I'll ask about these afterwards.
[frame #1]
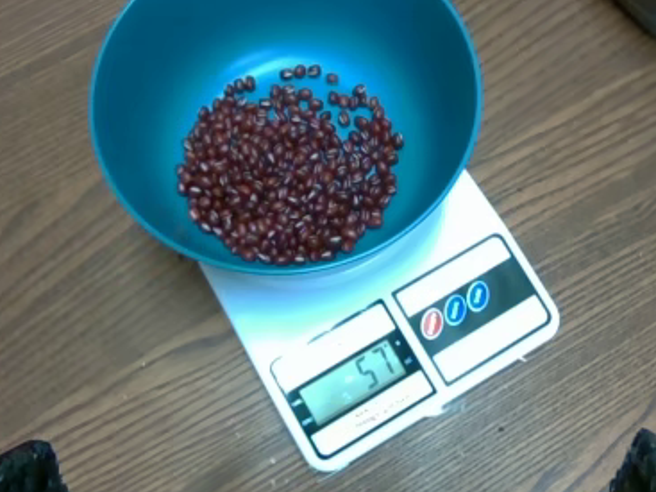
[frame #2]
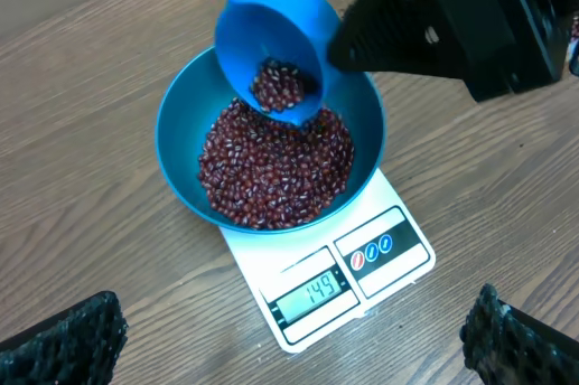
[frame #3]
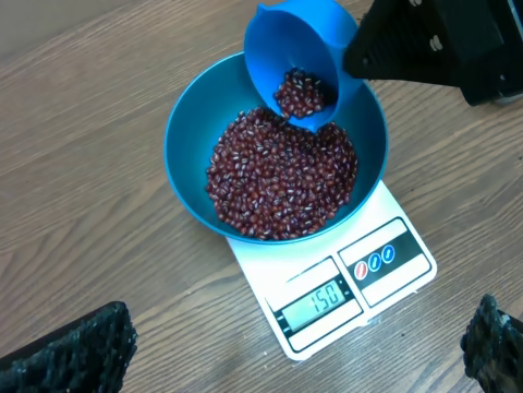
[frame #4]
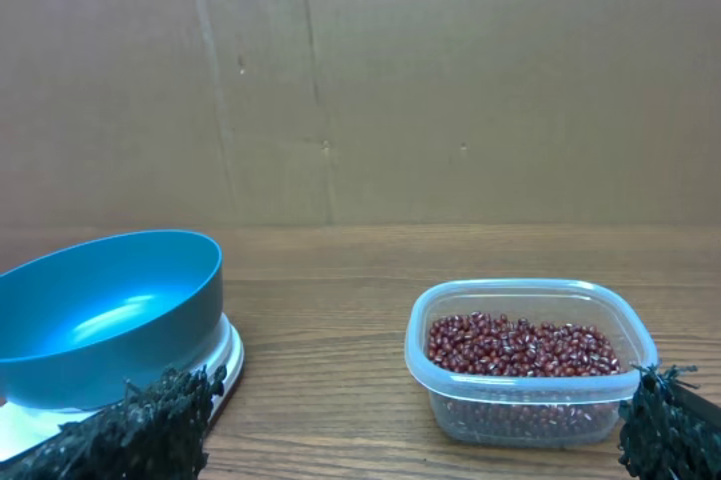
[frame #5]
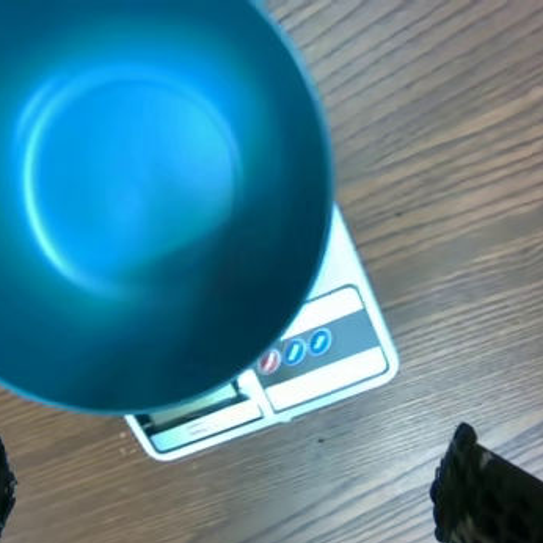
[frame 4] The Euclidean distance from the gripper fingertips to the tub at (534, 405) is 18.7cm.
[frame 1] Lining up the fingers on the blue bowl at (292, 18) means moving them 2.8cm to the left and 5.6cm up.
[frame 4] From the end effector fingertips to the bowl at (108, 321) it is 38.2cm.
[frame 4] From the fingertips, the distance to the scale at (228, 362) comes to 30.1cm.
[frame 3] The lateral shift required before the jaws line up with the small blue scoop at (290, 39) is 1.1cm to the left.
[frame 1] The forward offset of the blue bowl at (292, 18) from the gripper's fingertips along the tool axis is 25.9cm.
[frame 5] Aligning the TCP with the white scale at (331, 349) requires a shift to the right.
